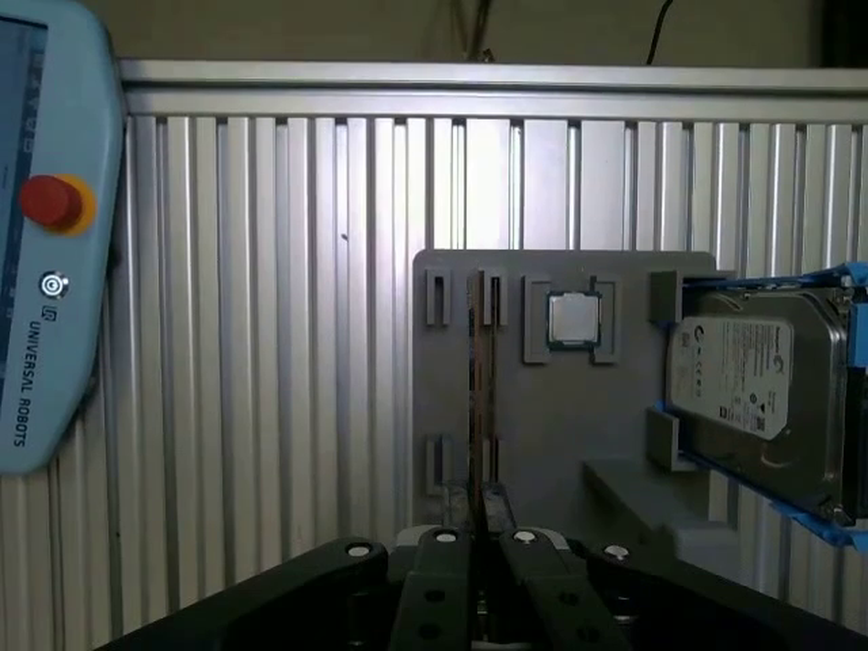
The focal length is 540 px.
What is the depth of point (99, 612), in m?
0.37
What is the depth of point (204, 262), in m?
0.36
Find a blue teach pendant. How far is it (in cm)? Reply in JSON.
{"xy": [41, 244], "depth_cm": 32.5}
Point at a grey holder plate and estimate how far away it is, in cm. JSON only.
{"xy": [543, 434], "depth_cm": 36.5}
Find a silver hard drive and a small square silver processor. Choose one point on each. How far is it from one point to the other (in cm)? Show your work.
Silver hard drive: at (753, 393), depth: about 27.1 cm
Small square silver processor: at (573, 322), depth: about 35.0 cm
Gap in the image plane: about 8.2 cm
Depth gap = 35.0 - 27.1 = 7.9 cm
Total distance = sqrt(gap in the image plane^2 + depth gap^2) = sqrt(8.2^2 + 7.9^2) = 11.4 cm
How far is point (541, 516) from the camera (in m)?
0.37
